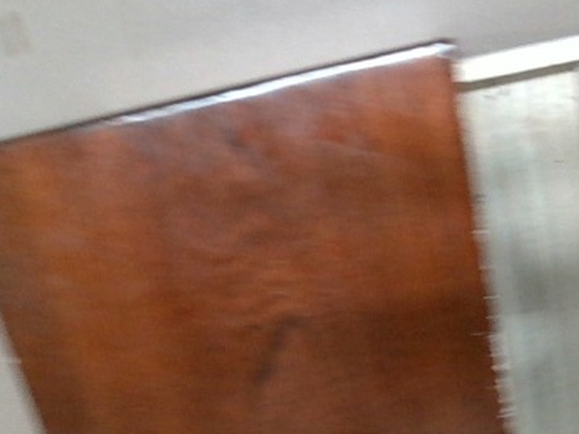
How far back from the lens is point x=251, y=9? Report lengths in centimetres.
49.5
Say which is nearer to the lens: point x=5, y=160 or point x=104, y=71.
point x=5, y=160
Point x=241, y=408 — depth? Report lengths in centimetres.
34.3
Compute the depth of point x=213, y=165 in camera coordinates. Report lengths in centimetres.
31.2
